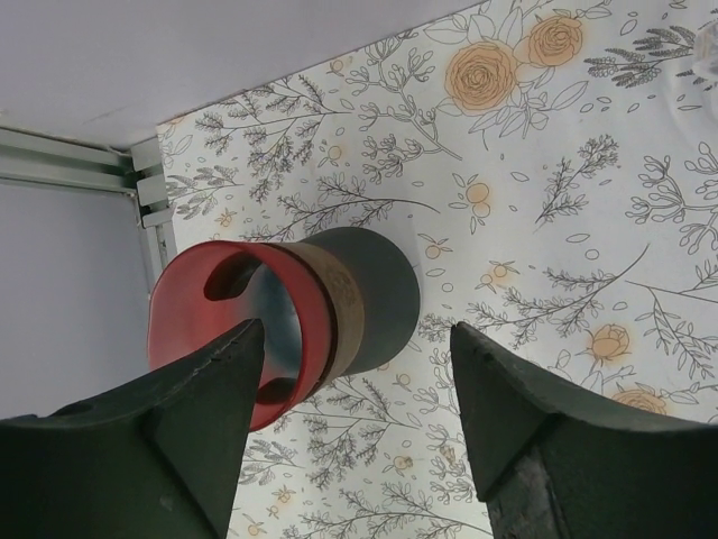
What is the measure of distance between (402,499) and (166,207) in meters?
0.288

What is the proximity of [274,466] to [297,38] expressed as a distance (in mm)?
283

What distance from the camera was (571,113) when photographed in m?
0.230

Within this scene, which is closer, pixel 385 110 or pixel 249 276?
pixel 249 276

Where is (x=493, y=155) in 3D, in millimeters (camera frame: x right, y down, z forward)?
(75, -67, 246)

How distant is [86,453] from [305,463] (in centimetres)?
27.3

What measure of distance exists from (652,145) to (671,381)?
0.120 meters

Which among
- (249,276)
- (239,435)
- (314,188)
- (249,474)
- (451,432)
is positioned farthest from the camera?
(249,474)

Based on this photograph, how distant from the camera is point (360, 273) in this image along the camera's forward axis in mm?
215

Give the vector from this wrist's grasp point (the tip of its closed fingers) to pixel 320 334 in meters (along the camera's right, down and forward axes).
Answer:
(-0.013, 0.003, 0.011)

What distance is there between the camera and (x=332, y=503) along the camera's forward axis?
0.976ft

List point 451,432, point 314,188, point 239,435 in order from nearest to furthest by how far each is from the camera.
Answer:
1. point 239,435
2. point 451,432
3. point 314,188

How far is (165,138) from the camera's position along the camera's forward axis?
0.329 metres

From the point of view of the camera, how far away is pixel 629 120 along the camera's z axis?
0.221 meters

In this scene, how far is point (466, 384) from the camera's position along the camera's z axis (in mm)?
126

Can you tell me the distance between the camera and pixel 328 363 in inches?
6.72

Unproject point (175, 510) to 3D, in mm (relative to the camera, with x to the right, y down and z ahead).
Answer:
(-34, 44, 80)

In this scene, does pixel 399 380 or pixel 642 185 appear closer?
pixel 642 185

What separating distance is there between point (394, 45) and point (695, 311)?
219mm

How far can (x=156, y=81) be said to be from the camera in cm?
27.0

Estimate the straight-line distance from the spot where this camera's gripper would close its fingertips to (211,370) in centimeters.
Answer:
6.0

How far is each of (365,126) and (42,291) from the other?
10.17 inches

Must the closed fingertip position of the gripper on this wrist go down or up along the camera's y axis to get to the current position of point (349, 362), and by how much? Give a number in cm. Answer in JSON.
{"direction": "down", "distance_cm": 2.0}

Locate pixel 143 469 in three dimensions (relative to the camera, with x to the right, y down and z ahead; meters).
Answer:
(-0.034, 0.031, 0.068)

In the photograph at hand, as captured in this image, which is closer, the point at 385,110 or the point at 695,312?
the point at 695,312

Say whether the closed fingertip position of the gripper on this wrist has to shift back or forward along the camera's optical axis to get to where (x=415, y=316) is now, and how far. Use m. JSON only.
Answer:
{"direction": "forward", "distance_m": 0.115}

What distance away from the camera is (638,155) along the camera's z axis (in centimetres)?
22.1
